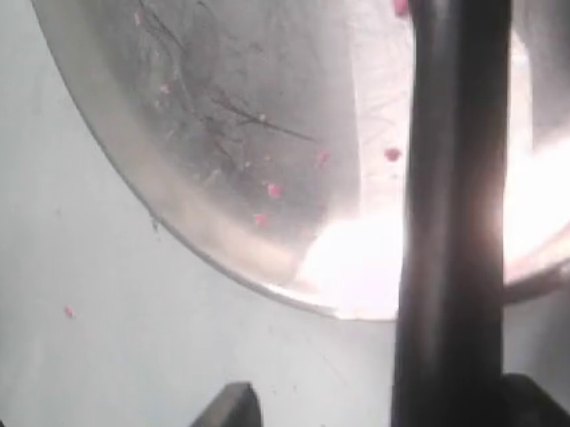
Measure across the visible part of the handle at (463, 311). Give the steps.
Physical size ≈ 1.6 cm
Edge pixels: (399, 309), (502, 313)
Size in pixels = √((502 − 399)² + (313 − 309)²) = 103 px
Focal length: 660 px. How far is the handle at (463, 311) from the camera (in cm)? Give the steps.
Distance = focal length × physical size ÷ size in pixels = 660 × 1.6 ÷ 103 = 10.3 cm
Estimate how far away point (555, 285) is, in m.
0.12
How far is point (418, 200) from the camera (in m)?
0.11
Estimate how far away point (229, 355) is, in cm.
22.0
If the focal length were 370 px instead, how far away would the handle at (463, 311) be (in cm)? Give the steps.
Distance = focal length × physical size ÷ size in pixels = 370 × 1.6 ÷ 103 = 5.7 cm
